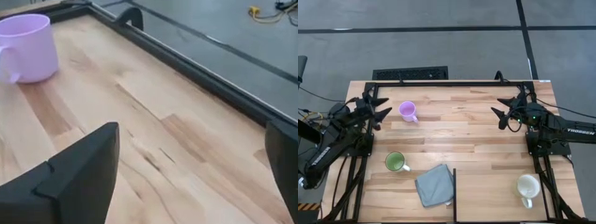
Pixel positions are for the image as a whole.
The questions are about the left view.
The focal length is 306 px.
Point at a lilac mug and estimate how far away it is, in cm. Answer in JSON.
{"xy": [23, 48], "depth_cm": 44.9}
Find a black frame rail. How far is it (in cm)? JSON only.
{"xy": [169, 52], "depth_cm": 54.6}
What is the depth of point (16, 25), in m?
0.50
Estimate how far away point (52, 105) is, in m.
0.45
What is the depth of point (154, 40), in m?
0.59
